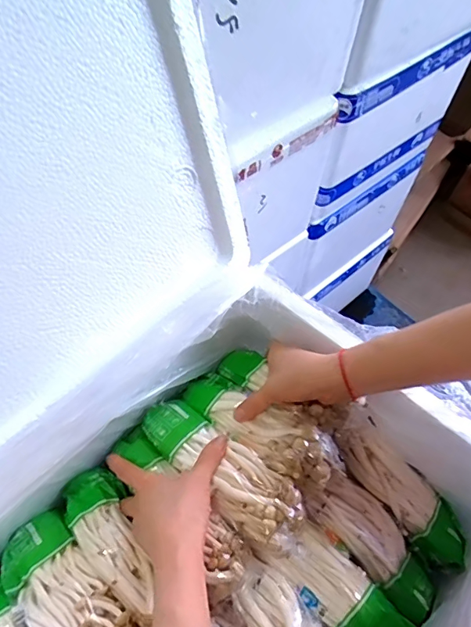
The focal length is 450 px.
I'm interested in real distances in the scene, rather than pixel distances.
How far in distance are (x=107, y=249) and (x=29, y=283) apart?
0.231ft

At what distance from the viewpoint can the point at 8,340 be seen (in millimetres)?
354

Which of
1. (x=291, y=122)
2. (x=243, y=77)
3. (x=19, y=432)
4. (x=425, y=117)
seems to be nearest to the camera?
(x=19, y=432)

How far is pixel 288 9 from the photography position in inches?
20.00

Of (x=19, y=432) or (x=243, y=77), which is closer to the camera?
(x=19, y=432)

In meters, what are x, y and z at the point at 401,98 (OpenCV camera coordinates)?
(0.296, -0.383, 0.802)

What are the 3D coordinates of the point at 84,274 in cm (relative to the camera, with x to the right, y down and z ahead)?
(-12.7, -3.3, 37.9)

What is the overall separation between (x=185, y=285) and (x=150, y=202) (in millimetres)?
97

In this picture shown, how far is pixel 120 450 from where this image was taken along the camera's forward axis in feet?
1.604

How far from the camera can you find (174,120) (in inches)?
15.27

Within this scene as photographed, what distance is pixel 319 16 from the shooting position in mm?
545

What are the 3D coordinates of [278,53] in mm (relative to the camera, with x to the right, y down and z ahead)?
(52, -313, 541)

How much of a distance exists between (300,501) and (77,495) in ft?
0.743

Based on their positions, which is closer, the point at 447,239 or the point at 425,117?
the point at 425,117

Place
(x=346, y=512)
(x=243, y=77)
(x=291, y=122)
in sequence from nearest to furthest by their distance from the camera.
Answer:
1. (x=346, y=512)
2. (x=243, y=77)
3. (x=291, y=122)

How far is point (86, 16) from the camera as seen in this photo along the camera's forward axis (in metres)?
0.309

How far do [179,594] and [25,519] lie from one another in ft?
0.706

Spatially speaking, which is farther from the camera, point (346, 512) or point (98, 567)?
point (346, 512)

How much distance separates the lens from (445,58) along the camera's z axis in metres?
0.804

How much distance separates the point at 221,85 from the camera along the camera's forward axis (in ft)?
1.658

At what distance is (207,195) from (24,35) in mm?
196

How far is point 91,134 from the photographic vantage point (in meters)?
0.340

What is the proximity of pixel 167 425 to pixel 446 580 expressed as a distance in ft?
1.081
